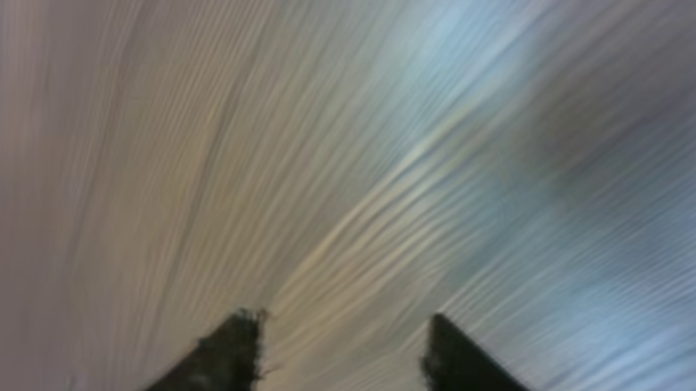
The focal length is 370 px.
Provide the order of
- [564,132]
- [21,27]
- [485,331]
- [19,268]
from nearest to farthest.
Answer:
[564,132]
[485,331]
[21,27]
[19,268]

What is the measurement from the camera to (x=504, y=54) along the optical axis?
184 millimetres

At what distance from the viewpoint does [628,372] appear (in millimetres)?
207

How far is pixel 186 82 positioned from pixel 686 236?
1.044 ft

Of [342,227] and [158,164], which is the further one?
[158,164]

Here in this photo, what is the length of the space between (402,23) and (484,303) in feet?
0.568

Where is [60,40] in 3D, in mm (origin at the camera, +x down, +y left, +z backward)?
(-136, 252, -321)

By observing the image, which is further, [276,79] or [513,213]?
[276,79]

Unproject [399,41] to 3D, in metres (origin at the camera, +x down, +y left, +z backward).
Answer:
(-0.085, -0.028, -0.202)

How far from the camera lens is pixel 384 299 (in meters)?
0.262

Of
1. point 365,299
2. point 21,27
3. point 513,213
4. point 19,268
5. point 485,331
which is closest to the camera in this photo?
point 513,213

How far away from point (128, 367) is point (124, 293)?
12.6 cm

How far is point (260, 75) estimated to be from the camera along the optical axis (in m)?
0.247

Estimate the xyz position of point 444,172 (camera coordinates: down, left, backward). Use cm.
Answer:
(-1.3, -5.6, -21.5)

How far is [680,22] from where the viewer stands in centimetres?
15.3

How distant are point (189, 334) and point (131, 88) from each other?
0.246 meters

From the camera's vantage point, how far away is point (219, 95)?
0.872 feet

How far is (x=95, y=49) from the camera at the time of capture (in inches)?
12.02

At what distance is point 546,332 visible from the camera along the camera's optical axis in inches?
8.66

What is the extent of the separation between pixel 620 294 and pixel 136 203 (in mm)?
381

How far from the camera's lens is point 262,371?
34.9 cm

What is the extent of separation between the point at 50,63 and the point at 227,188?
0.713 ft

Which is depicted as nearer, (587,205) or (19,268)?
(587,205)
